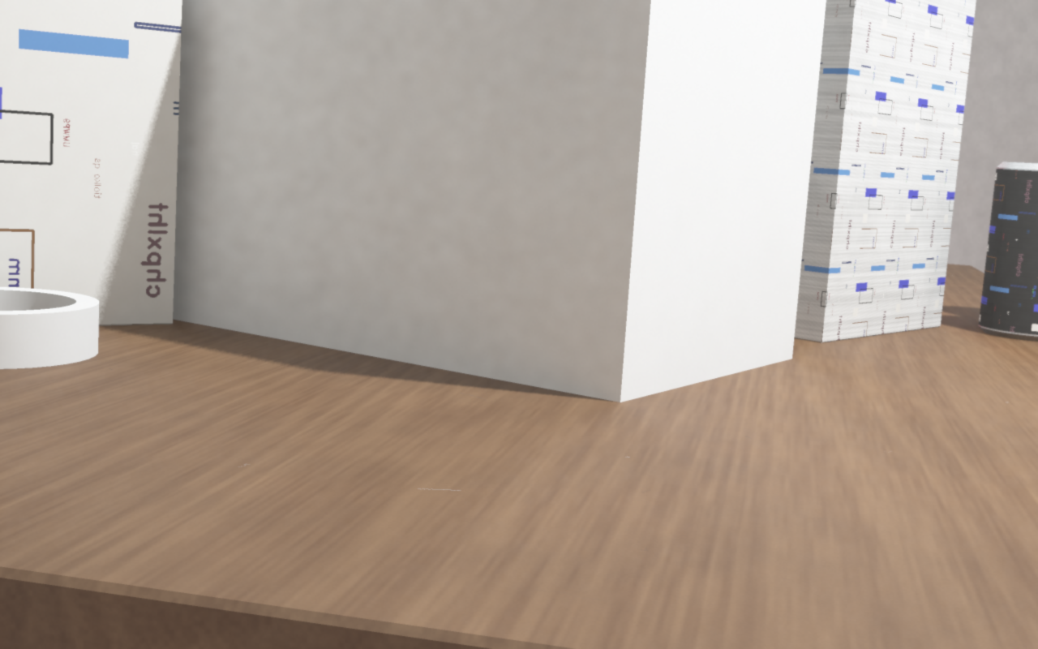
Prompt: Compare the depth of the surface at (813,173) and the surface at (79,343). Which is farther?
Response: The surface at (813,173)

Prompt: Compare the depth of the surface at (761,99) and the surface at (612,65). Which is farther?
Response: The surface at (761,99)

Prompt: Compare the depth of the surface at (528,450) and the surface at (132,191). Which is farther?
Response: The surface at (132,191)

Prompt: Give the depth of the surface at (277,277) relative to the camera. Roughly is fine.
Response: 692 millimeters

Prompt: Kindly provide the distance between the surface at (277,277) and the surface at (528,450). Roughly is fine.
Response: 264 millimeters

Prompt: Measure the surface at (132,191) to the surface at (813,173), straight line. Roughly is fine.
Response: 412 millimeters

